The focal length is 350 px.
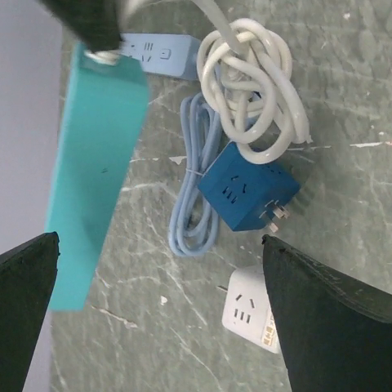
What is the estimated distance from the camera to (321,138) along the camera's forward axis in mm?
331

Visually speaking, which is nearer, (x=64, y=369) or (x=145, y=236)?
(x=145, y=236)

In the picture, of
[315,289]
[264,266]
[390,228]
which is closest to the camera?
[315,289]

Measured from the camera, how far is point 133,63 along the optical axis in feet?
0.50

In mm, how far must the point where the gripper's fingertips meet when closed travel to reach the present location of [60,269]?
77

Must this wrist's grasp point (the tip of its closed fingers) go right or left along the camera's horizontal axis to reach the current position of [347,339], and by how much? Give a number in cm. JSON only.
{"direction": "right", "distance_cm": 4.9}

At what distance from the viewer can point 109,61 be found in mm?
144

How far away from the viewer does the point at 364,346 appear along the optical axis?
7.2 centimetres

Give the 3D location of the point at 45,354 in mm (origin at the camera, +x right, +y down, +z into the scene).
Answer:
(-268, 283, 606)

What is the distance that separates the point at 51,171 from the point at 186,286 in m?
0.34

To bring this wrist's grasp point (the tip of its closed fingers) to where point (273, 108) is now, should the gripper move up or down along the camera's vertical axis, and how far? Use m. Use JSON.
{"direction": "up", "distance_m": 0.074}

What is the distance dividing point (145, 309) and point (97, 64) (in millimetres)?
384

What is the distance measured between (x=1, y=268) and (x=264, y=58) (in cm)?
19.8

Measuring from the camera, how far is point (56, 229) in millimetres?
173

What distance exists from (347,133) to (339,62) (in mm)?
65

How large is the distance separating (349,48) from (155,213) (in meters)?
0.28

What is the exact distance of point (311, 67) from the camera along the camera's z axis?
0.34m

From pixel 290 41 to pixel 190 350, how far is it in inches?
13.96

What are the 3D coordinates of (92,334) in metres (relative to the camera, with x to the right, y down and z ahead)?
(-0.161, 0.215, 0.535)

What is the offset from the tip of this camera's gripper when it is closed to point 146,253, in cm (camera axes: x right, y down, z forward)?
(-5.1, 5.8, 31.7)

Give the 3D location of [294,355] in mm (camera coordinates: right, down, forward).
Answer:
(31, 50, 112)

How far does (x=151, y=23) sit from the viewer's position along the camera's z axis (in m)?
0.47

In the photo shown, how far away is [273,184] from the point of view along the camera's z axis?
29.6 centimetres

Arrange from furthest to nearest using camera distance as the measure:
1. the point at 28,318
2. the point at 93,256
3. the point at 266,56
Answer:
the point at 266,56 → the point at 93,256 → the point at 28,318

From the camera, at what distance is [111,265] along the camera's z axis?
20.08 inches

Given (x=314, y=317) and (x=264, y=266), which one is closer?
(x=314, y=317)

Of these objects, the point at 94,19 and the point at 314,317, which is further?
the point at 94,19
